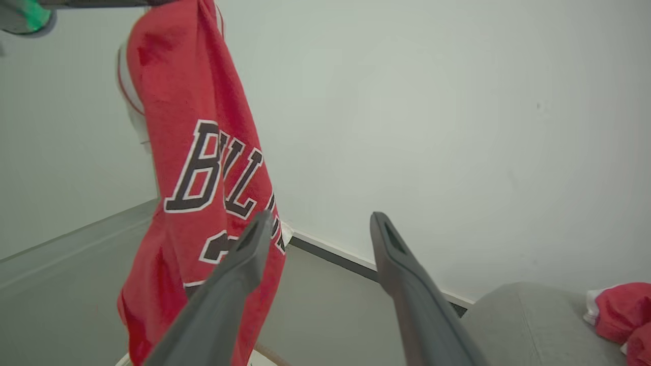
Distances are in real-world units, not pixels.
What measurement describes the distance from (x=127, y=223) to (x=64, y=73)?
467 millimetres

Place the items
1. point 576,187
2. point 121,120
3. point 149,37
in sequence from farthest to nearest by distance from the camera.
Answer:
1. point 121,120
2. point 576,187
3. point 149,37

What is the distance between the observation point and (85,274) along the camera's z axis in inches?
27.08

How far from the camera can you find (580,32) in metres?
0.427

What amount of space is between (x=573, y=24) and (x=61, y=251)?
1.326m

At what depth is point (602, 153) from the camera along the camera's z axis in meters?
0.472

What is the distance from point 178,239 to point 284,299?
597 mm

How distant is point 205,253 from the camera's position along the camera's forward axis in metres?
0.178

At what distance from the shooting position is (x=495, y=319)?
0.378 meters

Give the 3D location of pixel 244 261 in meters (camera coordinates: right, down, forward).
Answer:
(-0.026, 0.019, 0.082)

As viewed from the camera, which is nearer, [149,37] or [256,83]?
[149,37]

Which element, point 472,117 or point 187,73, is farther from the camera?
point 472,117

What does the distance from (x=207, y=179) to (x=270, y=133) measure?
0.660 m

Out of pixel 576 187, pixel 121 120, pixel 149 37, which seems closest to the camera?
pixel 149 37

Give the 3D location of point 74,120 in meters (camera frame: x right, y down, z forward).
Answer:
(-0.645, -0.212, 0.611)

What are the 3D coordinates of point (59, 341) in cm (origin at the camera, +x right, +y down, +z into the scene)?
(-59.1, 31.1, 51.5)

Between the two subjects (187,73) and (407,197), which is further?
(407,197)

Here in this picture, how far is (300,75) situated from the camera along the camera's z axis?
681 millimetres

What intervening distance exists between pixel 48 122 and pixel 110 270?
1.388ft

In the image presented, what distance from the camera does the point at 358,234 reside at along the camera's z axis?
2.602 feet

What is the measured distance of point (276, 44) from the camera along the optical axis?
67.8cm

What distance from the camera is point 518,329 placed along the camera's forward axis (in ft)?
1.081

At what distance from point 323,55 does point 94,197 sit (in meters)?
0.768
